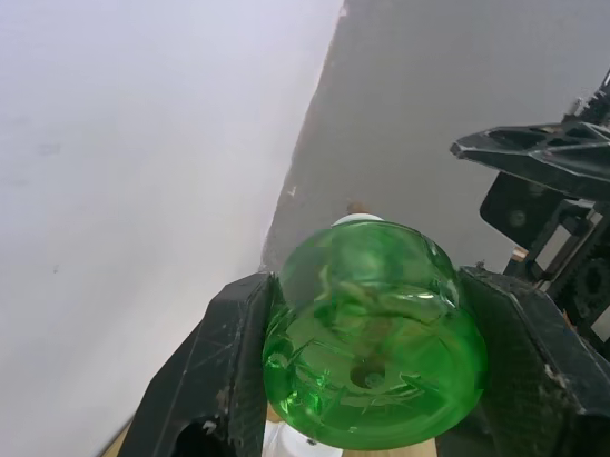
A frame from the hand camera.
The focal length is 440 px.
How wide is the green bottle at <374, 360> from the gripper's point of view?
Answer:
Somewhere near 3.9 centimetres.
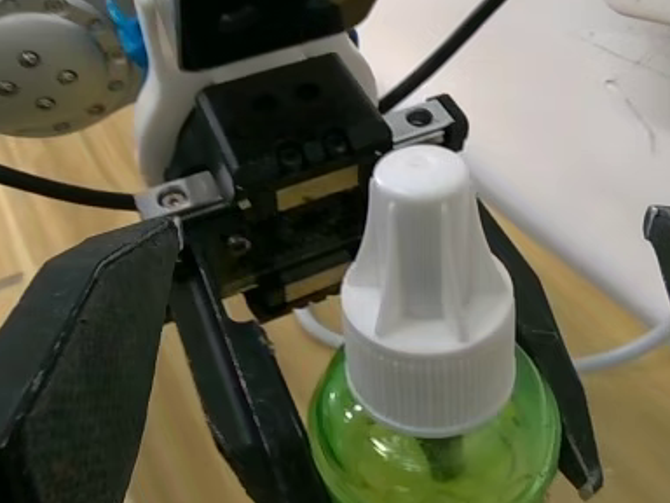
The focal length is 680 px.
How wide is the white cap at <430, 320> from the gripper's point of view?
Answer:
Somewhere near 2.5 centimetres.
